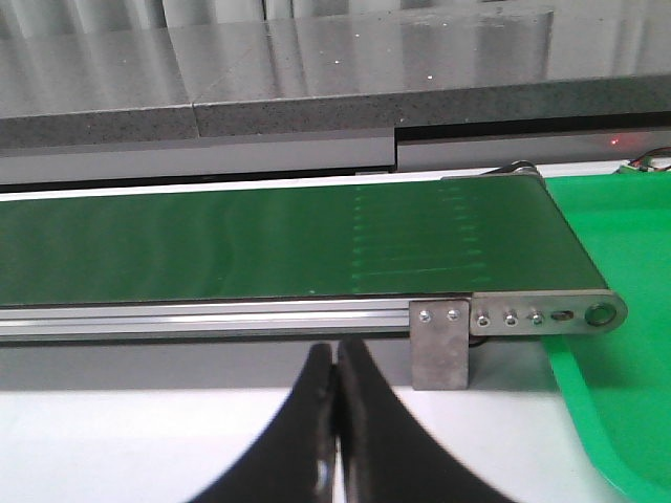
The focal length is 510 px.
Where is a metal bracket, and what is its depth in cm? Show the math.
Position in the image: (438, 322)
Endpoints: (411, 344), (468, 344)
Span in the image = 468 − 411 = 57 px
True span ≈ 3.2 cm
Distance from the camera = focal length × true span / span in the image = 510 × 3.2 / 57 = 28.6 cm
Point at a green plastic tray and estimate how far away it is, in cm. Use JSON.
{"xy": [613, 376], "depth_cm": 30.5}
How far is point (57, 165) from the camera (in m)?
0.610
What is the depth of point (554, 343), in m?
0.294
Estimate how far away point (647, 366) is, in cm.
30.9
